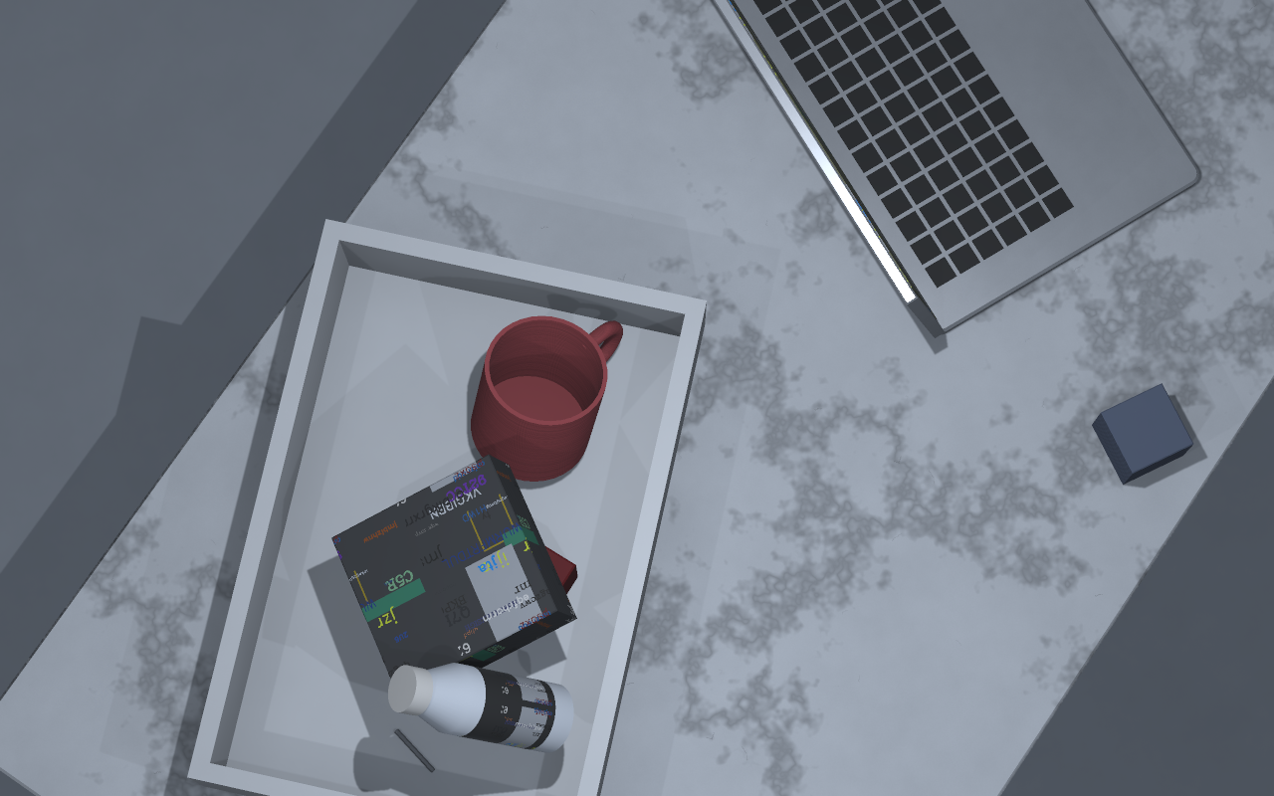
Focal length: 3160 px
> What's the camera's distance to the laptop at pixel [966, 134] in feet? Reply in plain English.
I'd say 7.2 ft.
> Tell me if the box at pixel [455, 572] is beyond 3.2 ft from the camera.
Yes
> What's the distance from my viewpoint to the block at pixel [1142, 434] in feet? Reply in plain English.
It's roughly 6.9 ft from the lens.
